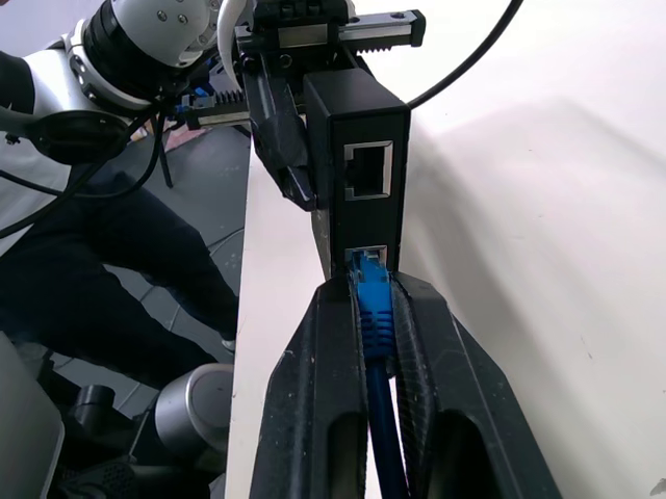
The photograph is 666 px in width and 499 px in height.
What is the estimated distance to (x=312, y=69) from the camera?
5.68 inches

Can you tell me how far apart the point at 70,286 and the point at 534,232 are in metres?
0.713

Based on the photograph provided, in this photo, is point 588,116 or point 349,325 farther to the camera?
point 588,116

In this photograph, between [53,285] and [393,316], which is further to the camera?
[53,285]

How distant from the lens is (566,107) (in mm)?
261

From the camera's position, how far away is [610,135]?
23.3 cm

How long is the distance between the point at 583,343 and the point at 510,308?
3.2cm

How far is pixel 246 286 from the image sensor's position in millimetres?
267

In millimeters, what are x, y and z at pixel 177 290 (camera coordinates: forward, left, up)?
(901, 331, -91)

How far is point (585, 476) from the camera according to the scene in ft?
0.460

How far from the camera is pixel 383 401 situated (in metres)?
0.075

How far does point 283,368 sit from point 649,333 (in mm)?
164

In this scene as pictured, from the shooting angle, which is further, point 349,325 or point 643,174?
point 643,174

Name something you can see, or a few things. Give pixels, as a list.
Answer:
- blue Ethernet cable (374, 313)

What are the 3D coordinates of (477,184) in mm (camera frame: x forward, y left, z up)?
(248, -90, 39)

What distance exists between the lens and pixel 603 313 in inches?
6.76

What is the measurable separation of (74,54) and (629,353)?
0.321 meters

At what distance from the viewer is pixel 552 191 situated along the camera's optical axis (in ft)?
0.732
